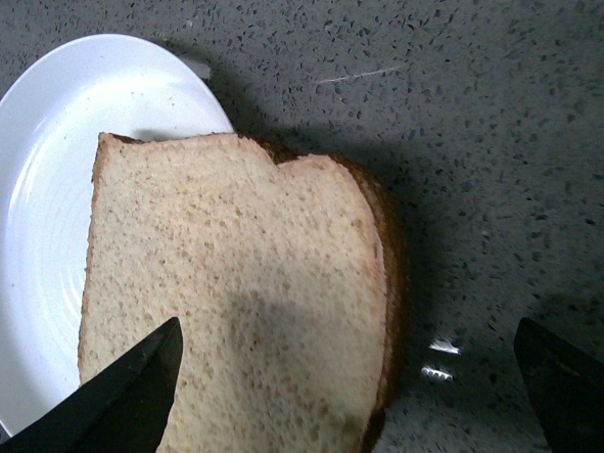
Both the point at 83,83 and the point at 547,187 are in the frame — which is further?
the point at 83,83

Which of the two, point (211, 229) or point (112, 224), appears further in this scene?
point (112, 224)

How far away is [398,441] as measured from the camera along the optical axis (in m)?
0.13

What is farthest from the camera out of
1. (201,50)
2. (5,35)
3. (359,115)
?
(5,35)

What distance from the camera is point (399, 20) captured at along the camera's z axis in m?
0.13

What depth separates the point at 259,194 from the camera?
110mm

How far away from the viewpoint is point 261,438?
10.7 cm

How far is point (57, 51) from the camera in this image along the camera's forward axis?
0.583ft

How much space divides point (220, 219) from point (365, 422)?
0.219 feet

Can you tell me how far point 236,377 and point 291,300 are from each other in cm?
3.0

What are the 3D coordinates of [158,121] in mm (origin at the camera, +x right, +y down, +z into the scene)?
(-60, -44, 174)

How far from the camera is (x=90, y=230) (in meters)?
0.17

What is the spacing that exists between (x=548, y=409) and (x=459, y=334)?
0.114ft

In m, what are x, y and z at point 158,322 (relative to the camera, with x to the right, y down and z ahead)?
(-0.048, 0.032, 0.136)

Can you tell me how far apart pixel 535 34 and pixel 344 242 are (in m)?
0.08

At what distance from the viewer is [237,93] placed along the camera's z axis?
0.16 m

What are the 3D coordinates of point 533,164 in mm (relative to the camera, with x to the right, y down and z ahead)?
(66, -18, 114)

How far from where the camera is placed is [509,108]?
0.12m

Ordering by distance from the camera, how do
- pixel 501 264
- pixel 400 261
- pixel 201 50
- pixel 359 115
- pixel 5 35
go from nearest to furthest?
pixel 400 261
pixel 501 264
pixel 359 115
pixel 201 50
pixel 5 35

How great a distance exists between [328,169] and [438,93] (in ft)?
0.18

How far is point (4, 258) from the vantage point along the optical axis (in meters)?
0.21

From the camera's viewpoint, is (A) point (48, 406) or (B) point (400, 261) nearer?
(B) point (400, 261)

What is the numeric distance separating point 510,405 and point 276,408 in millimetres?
66
